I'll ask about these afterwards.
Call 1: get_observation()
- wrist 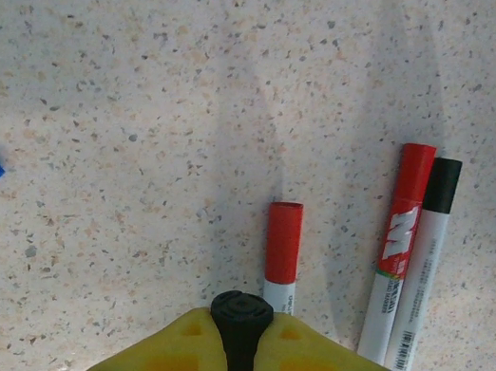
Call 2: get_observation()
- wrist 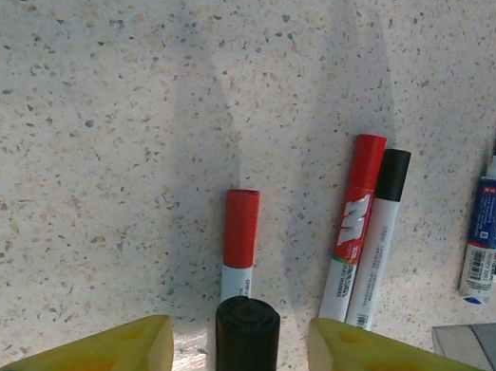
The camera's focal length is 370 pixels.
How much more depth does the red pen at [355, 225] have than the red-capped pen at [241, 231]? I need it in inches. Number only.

1.3

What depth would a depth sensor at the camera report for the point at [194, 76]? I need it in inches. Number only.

6.9

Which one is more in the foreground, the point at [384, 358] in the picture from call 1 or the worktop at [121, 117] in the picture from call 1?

worktop at [121, 117] in the picture from call 1

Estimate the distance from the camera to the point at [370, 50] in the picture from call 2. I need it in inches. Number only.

8.6

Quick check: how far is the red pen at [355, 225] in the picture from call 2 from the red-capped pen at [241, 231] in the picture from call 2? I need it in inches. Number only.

2.9

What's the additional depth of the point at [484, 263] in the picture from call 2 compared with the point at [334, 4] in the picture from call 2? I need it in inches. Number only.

2.9

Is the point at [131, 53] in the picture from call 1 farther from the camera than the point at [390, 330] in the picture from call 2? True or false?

False.

